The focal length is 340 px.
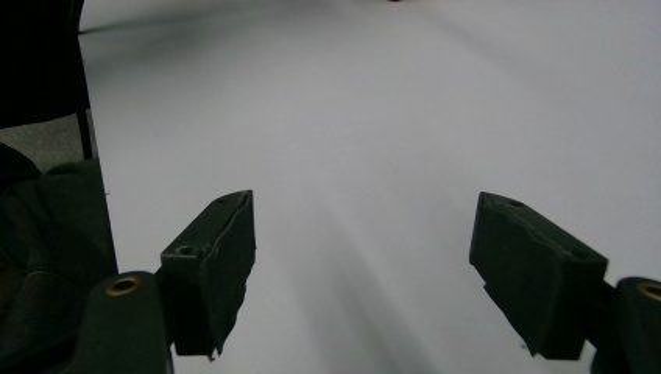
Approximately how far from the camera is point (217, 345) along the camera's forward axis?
2.95 inches

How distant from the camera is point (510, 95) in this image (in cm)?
23.9

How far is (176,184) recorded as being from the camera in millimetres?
235

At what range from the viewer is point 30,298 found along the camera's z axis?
27.9 cm

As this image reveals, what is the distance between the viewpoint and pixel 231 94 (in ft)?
0.928

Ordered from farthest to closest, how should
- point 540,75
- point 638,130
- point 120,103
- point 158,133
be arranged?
point 120,103 > point 158,133 > point 540,75 > point 638,130

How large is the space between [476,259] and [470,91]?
0.177 m

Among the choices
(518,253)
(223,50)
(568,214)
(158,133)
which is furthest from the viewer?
(223,50)

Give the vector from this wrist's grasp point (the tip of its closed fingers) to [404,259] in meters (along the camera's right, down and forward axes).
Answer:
(0.032, 0.030, 0.070)

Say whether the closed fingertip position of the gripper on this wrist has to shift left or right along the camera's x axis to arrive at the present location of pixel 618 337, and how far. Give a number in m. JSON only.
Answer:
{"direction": "right", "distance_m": 0.045}

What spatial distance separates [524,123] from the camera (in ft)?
0.733

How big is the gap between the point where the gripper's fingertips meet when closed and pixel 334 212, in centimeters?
9.3

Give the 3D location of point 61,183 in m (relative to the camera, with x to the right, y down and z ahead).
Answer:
(-0.303, -0.006, 0.381)

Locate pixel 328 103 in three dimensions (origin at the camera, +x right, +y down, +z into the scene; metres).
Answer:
(-0.001, -0.065, 0.260)

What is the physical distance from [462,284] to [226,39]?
30.6 centimetres

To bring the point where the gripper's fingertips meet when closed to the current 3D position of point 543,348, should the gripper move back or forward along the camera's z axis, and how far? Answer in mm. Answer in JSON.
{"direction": "back", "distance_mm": 37}

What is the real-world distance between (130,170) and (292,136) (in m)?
0.123

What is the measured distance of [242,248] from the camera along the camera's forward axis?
0.300 feet

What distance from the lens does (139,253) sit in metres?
0.207

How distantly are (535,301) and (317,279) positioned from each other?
12.0cm

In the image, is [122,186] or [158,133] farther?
[158,133]

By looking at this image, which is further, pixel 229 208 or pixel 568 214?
pixel 568 214

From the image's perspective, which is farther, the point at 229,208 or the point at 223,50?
the point at 223,50

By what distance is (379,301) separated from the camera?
0.172 meters

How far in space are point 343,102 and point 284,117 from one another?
47 millimetres

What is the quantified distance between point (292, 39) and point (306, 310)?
0.250 metres

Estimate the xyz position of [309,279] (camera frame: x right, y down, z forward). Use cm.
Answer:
(-1.1, 5.0, 18.3)
